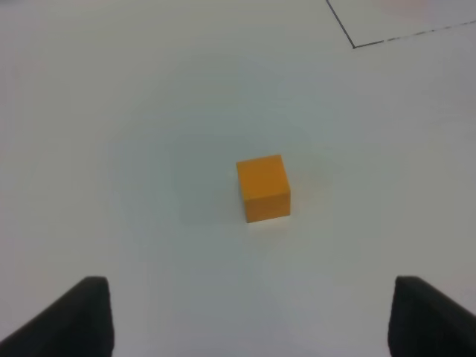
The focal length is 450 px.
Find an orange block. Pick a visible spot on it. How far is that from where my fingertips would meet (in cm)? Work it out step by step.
Where the fingertips would meet: pixel (254, 291), depth ≈ 12.4 cm
Orange block: pixel (263, 178), depth ≈ 35.9 cm
Ahead = object depth − fingertip depth = 35.9 − 12.4 = 23.5 cm
Right of the fingertips ≈ 1.4 cm
Down from the fingertips ≈ -3.2 cm
Distance = √(ahead² + right² + down²) = √(23.5² + 1.4² + (-3.2)²) = 23.8 cm
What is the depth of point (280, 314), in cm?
34.5
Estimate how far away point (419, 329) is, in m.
0.106
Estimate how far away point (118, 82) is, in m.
0.488
